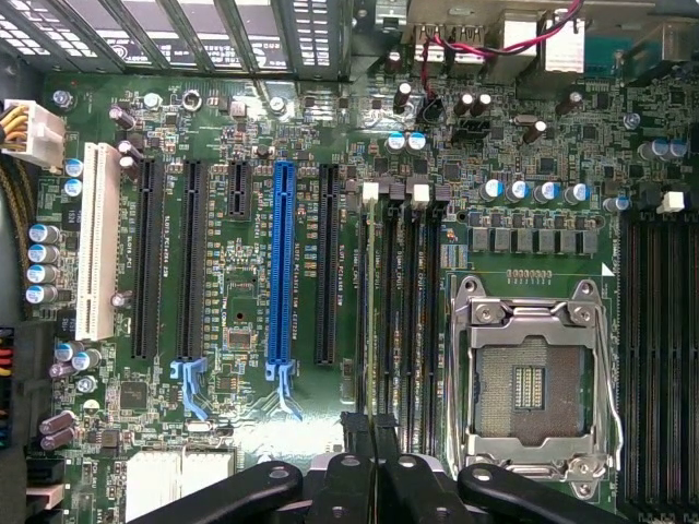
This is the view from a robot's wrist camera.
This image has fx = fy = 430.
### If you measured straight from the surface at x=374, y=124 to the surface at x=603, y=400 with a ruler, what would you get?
6.7 in

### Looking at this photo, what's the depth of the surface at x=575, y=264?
8.1 in

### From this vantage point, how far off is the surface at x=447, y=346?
7.9 in

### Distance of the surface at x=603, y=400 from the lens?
7.9 in

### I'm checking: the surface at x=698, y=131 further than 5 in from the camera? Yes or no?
yes

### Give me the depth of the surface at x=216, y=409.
7.8 in

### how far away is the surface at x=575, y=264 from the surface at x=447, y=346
2.9 in

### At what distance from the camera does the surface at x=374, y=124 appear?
8.1 in

